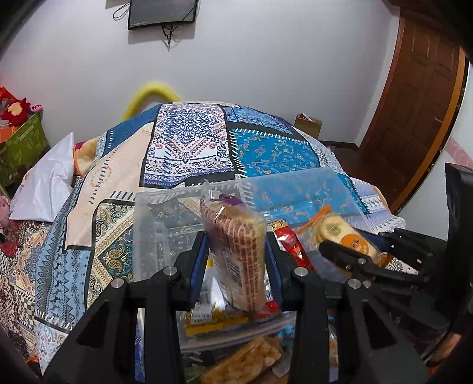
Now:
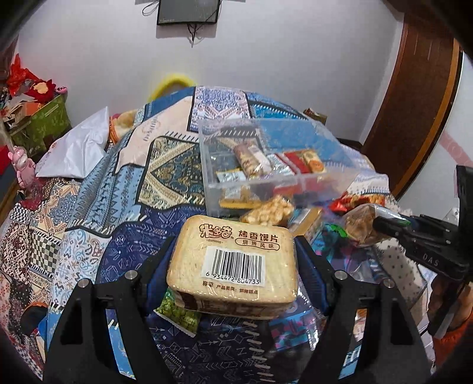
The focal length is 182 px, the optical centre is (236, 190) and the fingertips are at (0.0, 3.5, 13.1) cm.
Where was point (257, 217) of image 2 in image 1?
[225, 375]
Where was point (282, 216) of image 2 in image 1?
[262, 368]
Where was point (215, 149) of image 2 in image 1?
[175, 220]
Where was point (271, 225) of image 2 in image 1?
[243, 382]
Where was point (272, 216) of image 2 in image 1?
[247, 371]
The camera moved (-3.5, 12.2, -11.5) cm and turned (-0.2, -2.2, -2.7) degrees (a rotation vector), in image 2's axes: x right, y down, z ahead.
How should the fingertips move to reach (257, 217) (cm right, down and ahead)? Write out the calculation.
Same point in image 1: (225, 375)
Lens distortion: too large to triangulate
Estimated depth ≈ 20.5 cm
Right of the camera = (x - centre x) · depth / focal length = (257 - 236) · 20.5 / 182 = 2.4 cm
Down from the camera = (y - centre y) · depth / focal length = (217 - 190) · 20.5 / 182 = 3.0 cm
Offset = (right, down, depth) - fingertips = (2.4, 3.0, 20.5) - (0.0, 3.5, 13.1) = (2.4, -0.5, 7.4) cm
If I closed now, would that point be between the fingertips? no
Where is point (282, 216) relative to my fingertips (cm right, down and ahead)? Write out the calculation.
Same point in image 1: (262, 368)
Lens distortion: too large to triangulate
Estimated depth ≈ 21.1 cm
Right of the camera ≈ 5.5 cm
Down from the camera ≈ 3.0 cm
Offset = (right, down, depth) - fingertips = (5.5, 3.0, 21.1) - (0.0, 3.5, 13.1) = (5.5, -0.5, 8.0) cm
If I closed now, would that point be between the fingertips? no
